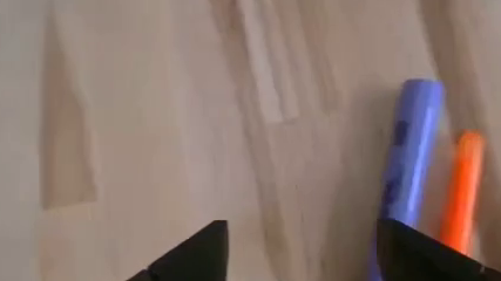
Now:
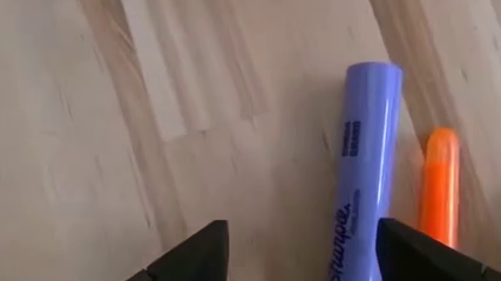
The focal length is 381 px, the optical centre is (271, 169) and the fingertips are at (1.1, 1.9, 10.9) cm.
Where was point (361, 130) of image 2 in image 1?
[408, 130]
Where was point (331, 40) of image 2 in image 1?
[393, 59]
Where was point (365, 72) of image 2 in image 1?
[415, 86]
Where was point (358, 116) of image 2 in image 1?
[407, 119]
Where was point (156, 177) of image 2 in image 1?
[259, 151]
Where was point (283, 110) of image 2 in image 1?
[352, 109]
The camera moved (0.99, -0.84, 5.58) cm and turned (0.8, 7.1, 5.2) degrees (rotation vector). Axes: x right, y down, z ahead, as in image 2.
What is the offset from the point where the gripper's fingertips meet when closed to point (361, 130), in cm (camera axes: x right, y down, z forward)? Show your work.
Same point in image 1: (408, 130)
Lens distortion: small
Corrected for the turn = (408, 130) rotated by (-0.8, -7.1, -5.2) degrees = (353, 127)
Shift in x = 353 - 361 = -8 px, too small to triangulate
Estimated depth ≈ 12.3 cm
Right of the camera = (x - centre x) * depth / focal length = (361 - 271) * 12.3 / 381 = 2.9 cm
Down from the camera = (y - centre y) * depth / focal length = (130 - 169) * 12.3 / 381 = -1.3 cm
From the fingertips = (right, down, depth) - fingertips = (2.9, -1.3, 12.3) - (1.1, 1.9, 10.9) = (1.8, -3.2, 1.4) cm
Between the fingers? no
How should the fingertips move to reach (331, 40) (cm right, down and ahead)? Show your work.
Same point in image 1: (393, 59)
Lens distortion: small
Corrected for the turn = (393, 59) rotated by (-0.8, -7.1, -5.2) degrees = (333, 60)
Shift in y = 60 - 40 = 20 px
Pixels from centre = 60 - 169 = -109 px
Depth = (focal length * move down - pixels from centre * move ahead) / shift = (381 * (-0.84) - (-109) * 5.58) / 20 = (-320.04 - (-608.22)) / 20 = 288.18 / 20 = 14.4 cm
Right of the camera = (x - centre x) * depth / focal length = (331 - 271) * 14.4 / 381 = 2.3 cm
Down from the camera = (y - centre y) * depth / focal length = (40 - 169) * 14.4 / 381 = -4.9 cm
From the fingertips = (right, down, depth) - fingertips = (2.3, -4.9, 14.4) - (1.1, 1.9, 10.9) = (1.2, -6.8, 3.5) cm
Between the fingers? no
